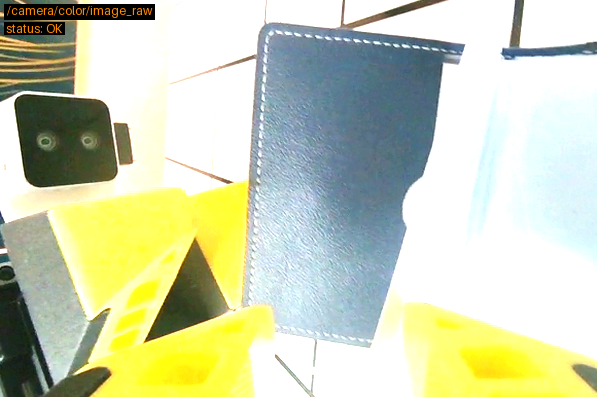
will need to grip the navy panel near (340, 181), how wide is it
The estimated width of the navy panel near (340, 181) is 4.9 centimeters.
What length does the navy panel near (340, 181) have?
From one end to the other, the navy panel near (340, 181) is roughly 9.9 centimeters.
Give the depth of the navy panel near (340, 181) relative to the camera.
The navy panel near (340, 181) sits 12.6 centimeters from the camera.
